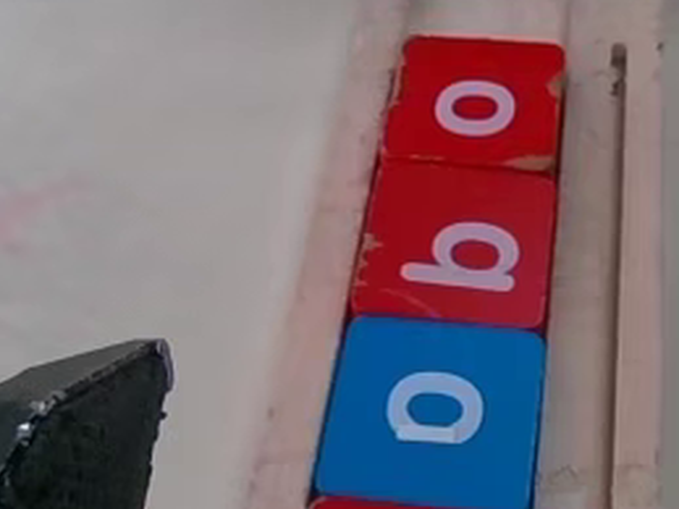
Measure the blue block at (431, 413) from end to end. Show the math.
Actual size ≈ 3.1 cm
Edges: (330, 400), (538, 428)
Size in pixels = √((538 − 330)² + (428 − 400)²) = 210 px
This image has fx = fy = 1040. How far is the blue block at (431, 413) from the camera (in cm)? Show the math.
Depth = focal length × actual size ÷ size in pixels = 1040 × 3.1 ÷ 210 = 15.4 cm
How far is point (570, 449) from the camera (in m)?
0.154
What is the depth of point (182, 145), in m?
0.199
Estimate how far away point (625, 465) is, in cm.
15.3
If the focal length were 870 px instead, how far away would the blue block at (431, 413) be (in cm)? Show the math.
Depth = focal length × actual size ÷ size in pixels = 870 × 3.1 ÷ 210 = 12.8 cm
